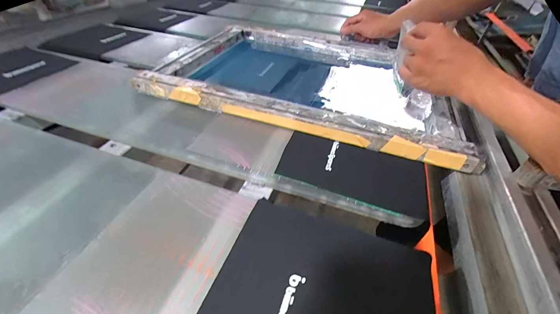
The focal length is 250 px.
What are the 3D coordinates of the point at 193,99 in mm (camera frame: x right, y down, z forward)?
(-145, -97, 424)

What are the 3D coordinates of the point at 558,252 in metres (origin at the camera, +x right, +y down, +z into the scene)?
(0.286, 0.098, 0.260)

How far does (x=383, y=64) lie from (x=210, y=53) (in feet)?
1.313

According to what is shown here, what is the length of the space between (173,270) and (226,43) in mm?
536

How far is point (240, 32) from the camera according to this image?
2.180 feet

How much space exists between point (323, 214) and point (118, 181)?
25.1 centimetres

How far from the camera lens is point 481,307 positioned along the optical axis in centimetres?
23.0

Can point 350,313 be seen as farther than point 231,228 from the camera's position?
No

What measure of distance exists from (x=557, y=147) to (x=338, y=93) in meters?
0.312

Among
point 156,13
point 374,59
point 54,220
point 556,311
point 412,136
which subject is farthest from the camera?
point 156,13

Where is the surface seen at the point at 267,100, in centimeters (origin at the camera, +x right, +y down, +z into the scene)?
(-2.1, -9.3, 41.4)

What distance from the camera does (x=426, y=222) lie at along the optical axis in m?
0.290

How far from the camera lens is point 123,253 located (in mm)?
245

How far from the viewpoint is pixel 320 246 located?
26.3cm

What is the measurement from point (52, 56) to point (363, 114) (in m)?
0.623

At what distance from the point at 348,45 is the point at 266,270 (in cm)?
56.8

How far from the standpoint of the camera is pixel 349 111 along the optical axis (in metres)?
0.447

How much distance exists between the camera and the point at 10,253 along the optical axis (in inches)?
9.35

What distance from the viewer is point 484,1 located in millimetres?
361

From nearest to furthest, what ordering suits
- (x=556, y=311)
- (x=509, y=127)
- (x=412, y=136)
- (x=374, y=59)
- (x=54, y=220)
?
(x=556, y=311) < (x=54, y=220) < (x=509, y=127) < (x=412, y=136) < (x=374, y=59)

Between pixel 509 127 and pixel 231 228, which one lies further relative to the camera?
pixel 509 127

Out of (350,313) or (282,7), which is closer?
(350,313)

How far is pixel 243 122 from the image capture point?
1.346 ft
